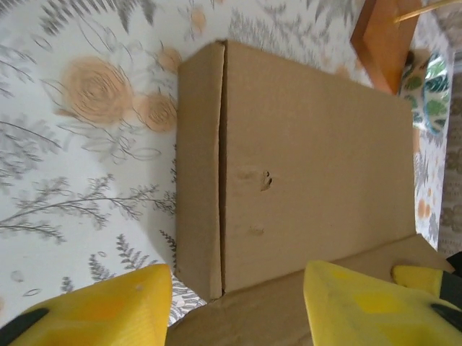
* **the box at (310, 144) left or right of hand:** right
* **the box forward distance from tips along the tool axis (m):** 0.133
